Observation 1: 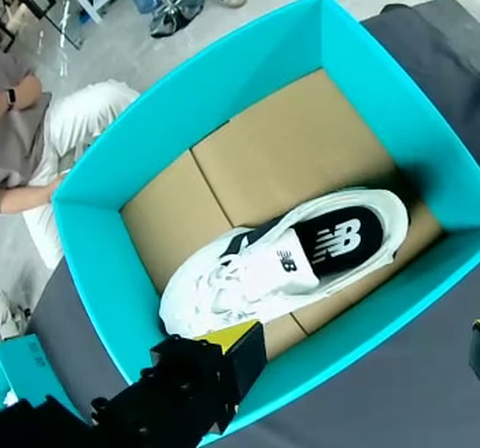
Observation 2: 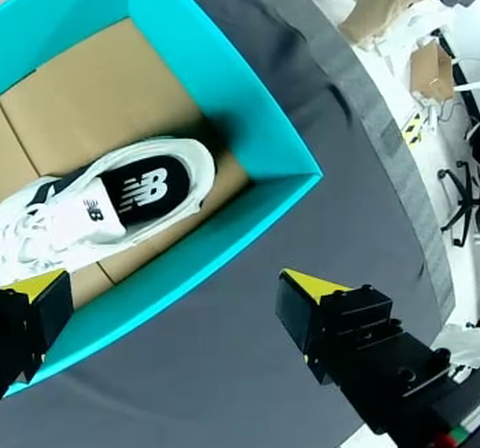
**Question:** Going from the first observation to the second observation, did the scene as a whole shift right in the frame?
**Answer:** No

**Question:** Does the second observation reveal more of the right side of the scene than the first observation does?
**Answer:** Yes

